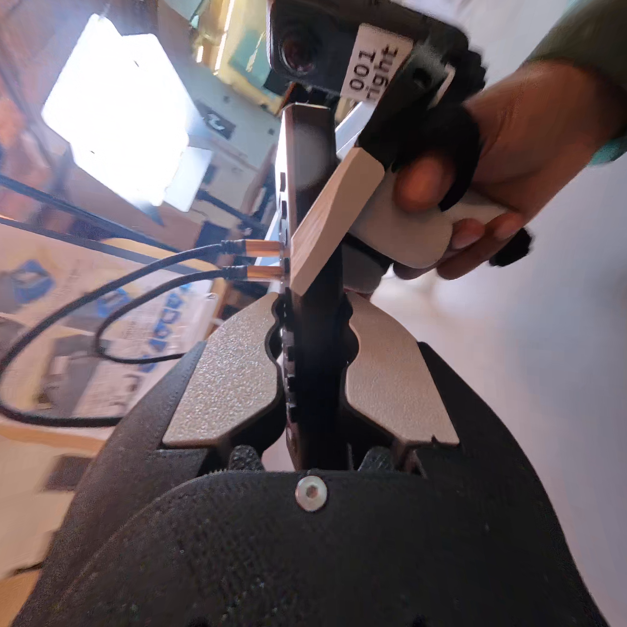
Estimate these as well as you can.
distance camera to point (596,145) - 12.8 cm
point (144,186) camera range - 62.1 cm
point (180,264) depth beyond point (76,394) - 11.2 cm
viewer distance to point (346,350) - 10.7 cm
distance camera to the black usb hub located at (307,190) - 11.2 cm
